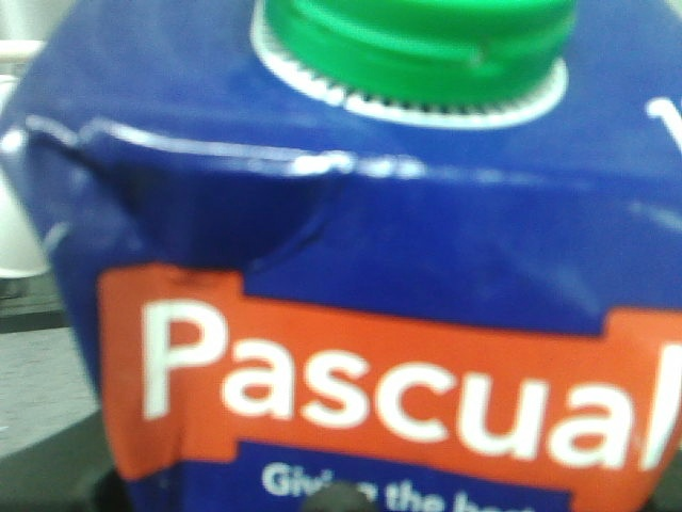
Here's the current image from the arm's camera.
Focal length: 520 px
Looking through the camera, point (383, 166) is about 48 millimeters away.
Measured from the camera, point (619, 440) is 54 millimeters away.
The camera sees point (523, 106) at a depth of 54 millimeters.
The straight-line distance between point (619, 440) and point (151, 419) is 49 millimeters.
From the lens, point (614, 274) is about 49 millimeters away.
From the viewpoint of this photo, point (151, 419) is 57 millimeters away.
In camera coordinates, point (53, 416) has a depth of 316 millimeters.
